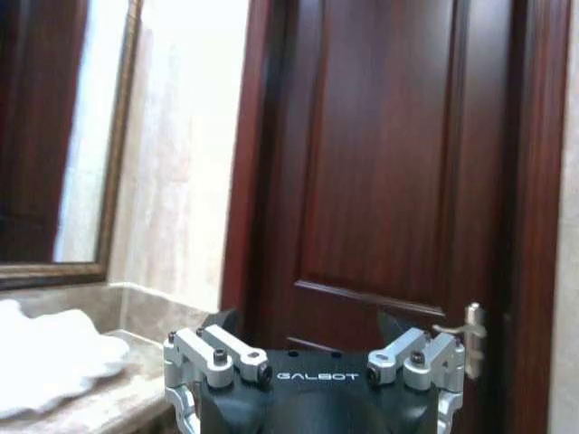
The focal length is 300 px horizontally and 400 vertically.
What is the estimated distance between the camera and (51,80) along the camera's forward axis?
1262 millimetres

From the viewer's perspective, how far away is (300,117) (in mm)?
941

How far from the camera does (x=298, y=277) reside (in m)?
0.91

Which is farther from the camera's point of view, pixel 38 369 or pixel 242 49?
pixel 242 49

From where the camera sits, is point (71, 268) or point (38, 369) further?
point (71, 268)

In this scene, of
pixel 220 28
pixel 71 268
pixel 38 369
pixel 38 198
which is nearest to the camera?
pixel 38 369

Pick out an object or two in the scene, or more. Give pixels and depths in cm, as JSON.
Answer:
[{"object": "towel", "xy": [45, 362], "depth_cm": 61.5}]

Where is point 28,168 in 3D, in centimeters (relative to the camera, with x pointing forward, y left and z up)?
(128.1, 116.0, 16.1)

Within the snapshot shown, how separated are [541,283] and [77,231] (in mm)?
1384

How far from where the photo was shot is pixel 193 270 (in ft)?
3.00

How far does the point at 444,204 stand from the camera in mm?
797

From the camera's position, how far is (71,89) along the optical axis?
1143 mm

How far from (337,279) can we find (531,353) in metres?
0.46

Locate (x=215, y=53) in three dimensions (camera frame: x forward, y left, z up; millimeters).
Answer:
(955, 254, 399)

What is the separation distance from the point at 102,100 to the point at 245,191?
66.4 cm

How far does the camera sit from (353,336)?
0.84 m

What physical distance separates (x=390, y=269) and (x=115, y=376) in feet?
2.40

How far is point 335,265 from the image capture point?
87.7cm
